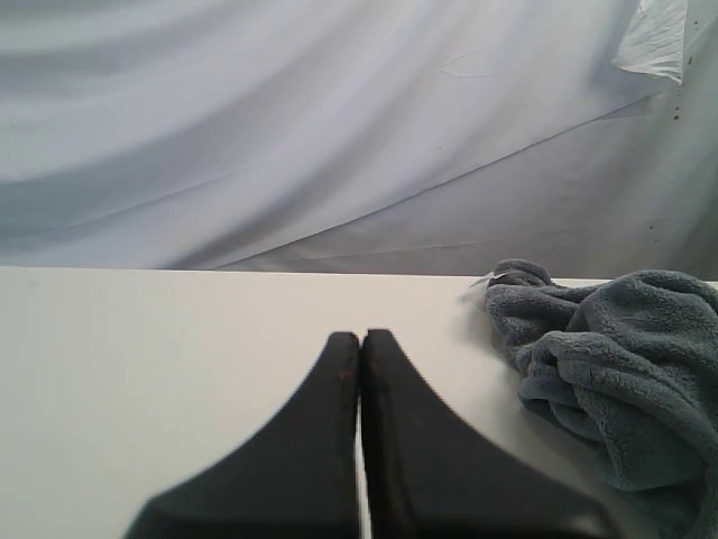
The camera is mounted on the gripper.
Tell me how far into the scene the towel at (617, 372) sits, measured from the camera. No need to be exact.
around 0.24m
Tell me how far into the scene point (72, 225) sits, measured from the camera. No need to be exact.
around 0.70m
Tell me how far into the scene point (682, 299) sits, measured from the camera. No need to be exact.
around 0.26m
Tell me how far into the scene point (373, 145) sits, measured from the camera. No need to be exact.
around 0.72m
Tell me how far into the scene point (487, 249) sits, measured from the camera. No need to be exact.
around 0.82m
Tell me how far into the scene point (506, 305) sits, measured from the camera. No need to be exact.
around 0.35m
